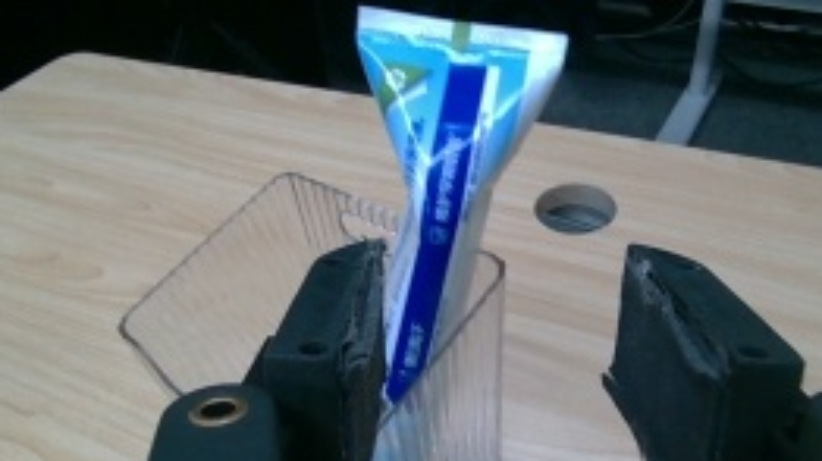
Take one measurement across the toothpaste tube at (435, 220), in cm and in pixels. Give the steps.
True span ≈ 10.5 cm
Edge pixels: (413, 383), (463, 23)
Apparent span = √((463 − 413)² + (383 − 23)²) = 363 px
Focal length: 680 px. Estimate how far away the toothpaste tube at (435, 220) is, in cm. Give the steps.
Depth = focal length × true span / apparent span = 680 × 10.5 / 363 = 19.7 cm
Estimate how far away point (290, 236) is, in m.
0.285
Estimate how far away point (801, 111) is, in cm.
159.5
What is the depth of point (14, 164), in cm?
52.7
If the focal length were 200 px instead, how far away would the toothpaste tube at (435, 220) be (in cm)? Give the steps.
Depth = focal length × true span / apparent span = 200 × 10.5 / 363 = 5.8 cm
